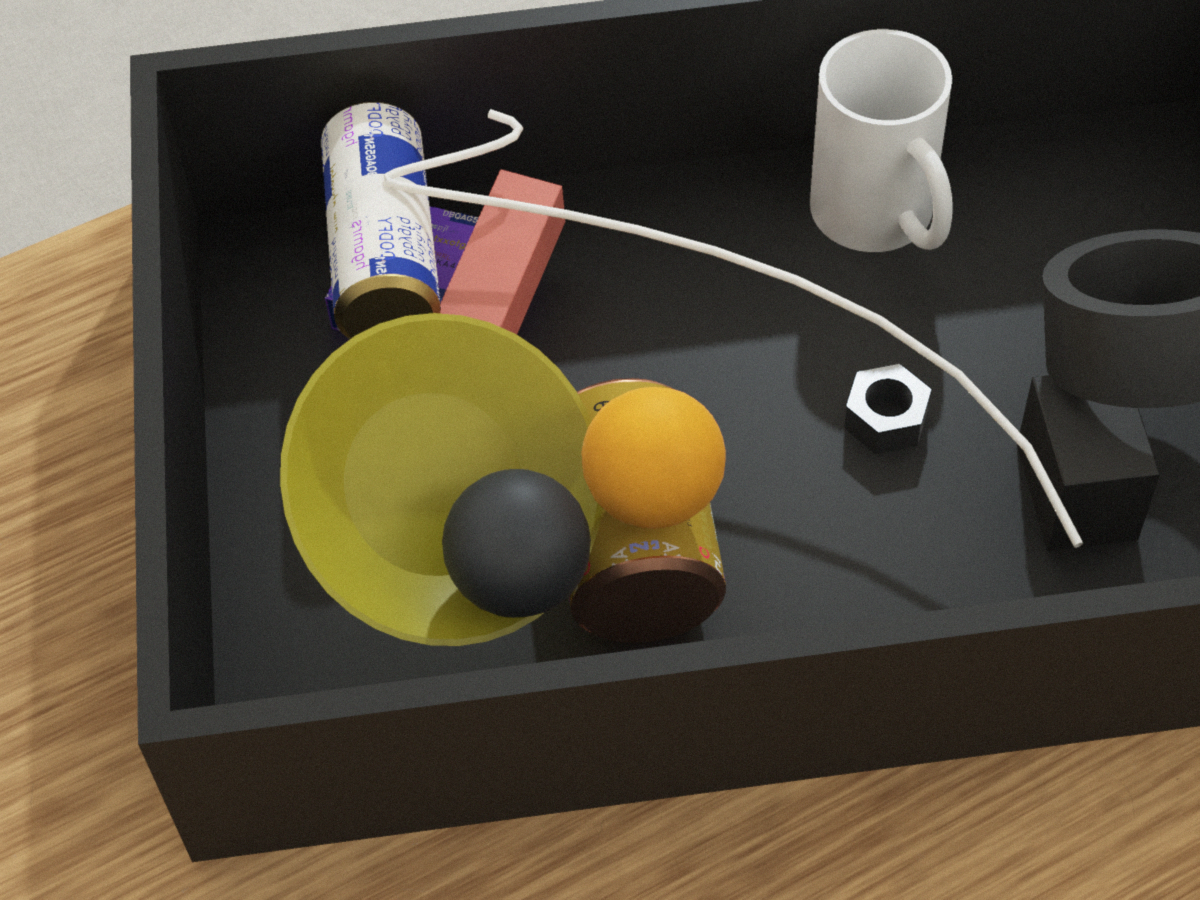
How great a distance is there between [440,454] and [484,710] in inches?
5.75

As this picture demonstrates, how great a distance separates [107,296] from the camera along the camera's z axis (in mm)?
1181

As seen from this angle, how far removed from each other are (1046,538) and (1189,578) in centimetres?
14.7

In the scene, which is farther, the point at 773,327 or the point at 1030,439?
the point at 773,327

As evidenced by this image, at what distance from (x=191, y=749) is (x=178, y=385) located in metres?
0.216

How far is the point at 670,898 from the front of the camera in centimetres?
97.4

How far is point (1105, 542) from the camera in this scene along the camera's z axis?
1.067 m

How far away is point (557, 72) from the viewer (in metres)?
1.150

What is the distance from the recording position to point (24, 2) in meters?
2.448

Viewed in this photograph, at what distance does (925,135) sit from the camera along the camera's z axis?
111.1 cm

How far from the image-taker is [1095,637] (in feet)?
3.040

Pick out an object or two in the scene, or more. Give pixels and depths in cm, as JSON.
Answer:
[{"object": "nut", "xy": [888, 390], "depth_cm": 111.4}, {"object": "can", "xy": [376, 219], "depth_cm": 107.6}]

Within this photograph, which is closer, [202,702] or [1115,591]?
[1115,591]

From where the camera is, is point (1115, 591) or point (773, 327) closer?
point (1115, 591)

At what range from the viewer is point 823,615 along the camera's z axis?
1051 mm

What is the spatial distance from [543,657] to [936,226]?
304mm

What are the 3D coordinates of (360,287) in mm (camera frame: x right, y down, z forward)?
(-117, -79, 1054)

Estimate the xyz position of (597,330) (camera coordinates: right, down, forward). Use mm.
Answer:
(-1, -64, 1154)
